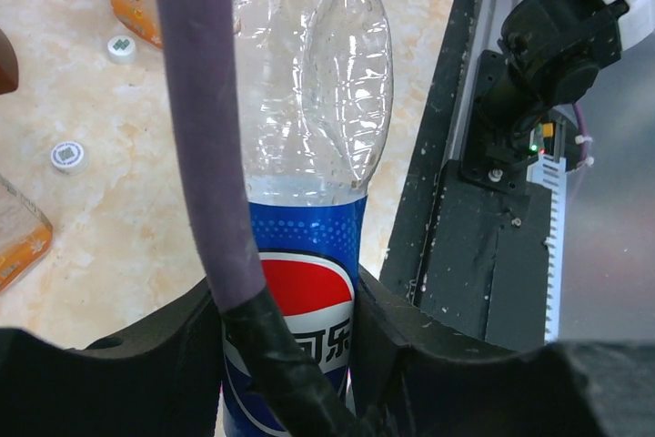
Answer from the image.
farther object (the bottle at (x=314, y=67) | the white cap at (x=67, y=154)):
white cap
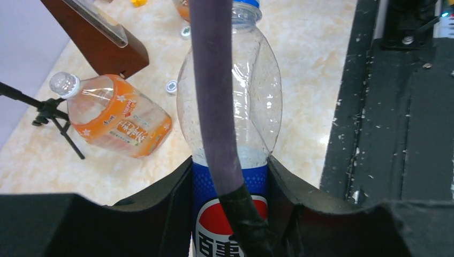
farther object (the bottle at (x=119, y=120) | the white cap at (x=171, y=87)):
white cap
